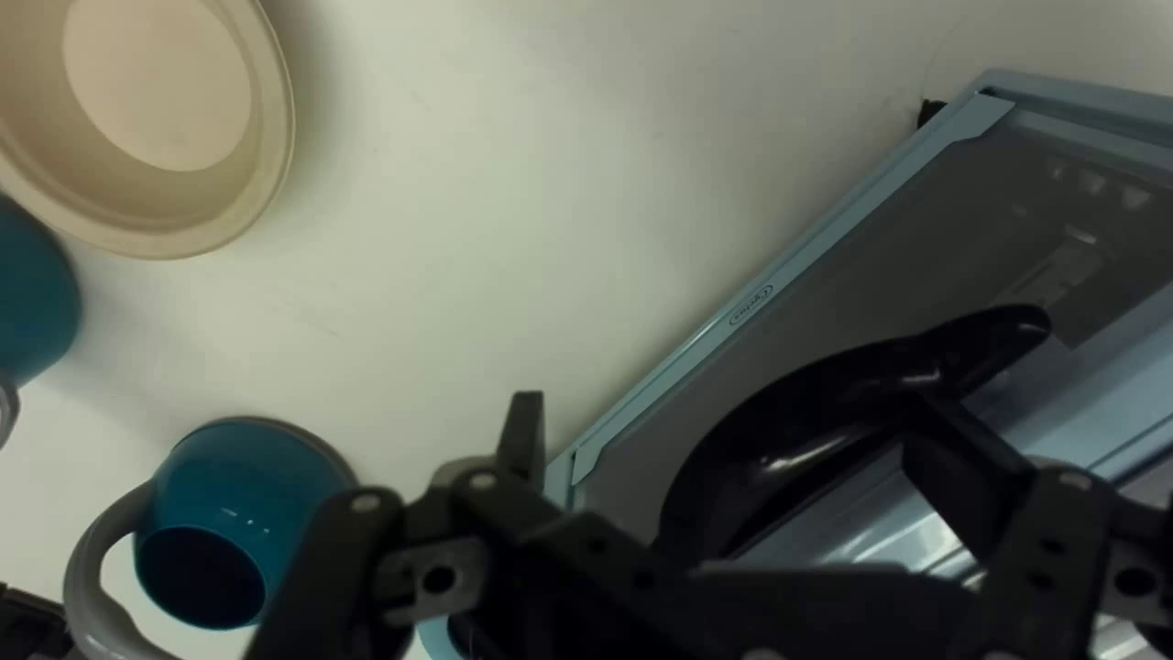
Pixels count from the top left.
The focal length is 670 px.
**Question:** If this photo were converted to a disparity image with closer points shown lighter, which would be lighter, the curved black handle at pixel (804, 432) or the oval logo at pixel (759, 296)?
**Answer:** the curved black handle

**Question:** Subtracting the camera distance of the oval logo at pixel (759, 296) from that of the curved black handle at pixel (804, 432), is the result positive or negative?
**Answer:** negative

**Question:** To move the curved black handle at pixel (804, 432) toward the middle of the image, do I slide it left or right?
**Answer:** left

